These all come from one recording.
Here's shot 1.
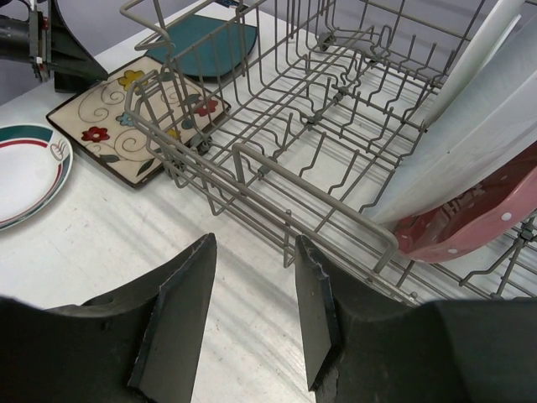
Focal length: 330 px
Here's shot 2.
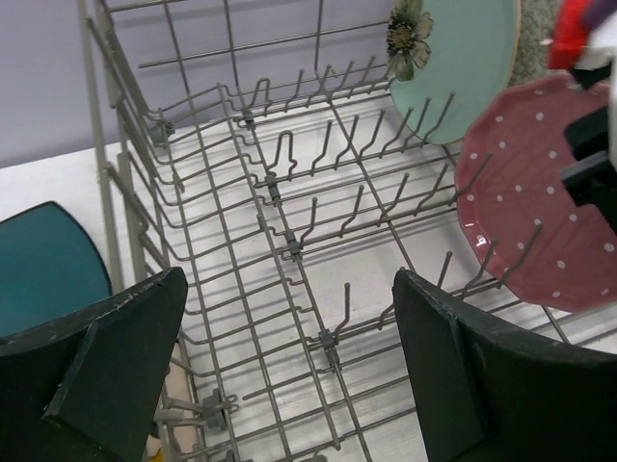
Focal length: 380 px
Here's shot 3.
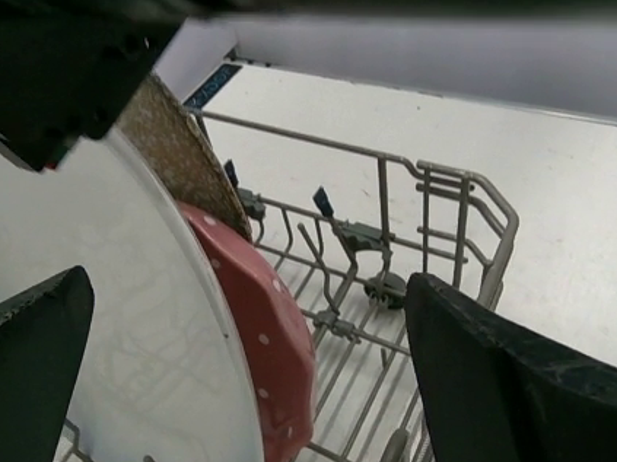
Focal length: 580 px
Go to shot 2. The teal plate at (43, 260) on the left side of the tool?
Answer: Yes.
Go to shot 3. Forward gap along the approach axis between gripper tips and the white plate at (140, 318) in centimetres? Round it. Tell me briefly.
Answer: About 5 cm.
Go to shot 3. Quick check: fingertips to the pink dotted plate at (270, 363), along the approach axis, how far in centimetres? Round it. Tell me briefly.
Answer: Something like 5 cm.
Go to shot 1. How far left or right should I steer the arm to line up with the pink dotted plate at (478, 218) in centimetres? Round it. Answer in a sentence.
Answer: I'd say 16 cm right.
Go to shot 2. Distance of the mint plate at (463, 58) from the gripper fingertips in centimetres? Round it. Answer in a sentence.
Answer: That's about 35 cm.
